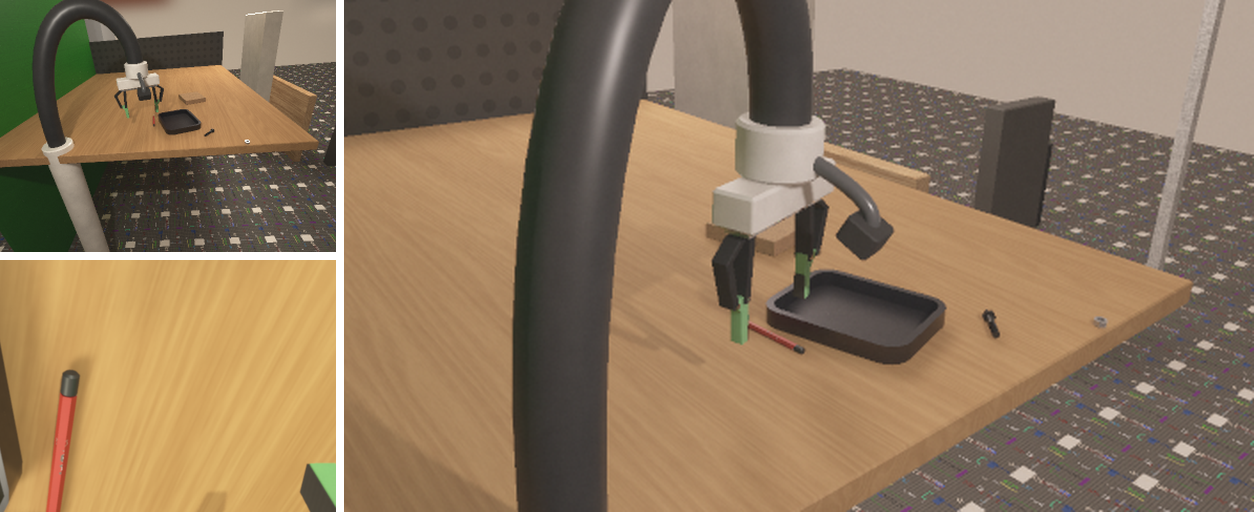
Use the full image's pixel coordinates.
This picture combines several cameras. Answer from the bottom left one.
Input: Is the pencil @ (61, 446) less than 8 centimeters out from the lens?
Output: No.
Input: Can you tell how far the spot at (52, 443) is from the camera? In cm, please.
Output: Roughly 16.6 centimeters.
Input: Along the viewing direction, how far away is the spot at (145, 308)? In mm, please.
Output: It's about 139 millimeters away.
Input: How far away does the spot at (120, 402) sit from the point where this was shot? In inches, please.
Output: 6.2 inches or so.
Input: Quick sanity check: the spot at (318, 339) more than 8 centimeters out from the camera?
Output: Yes.
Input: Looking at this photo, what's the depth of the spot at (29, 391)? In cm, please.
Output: Looks like 15.3 centimeters.
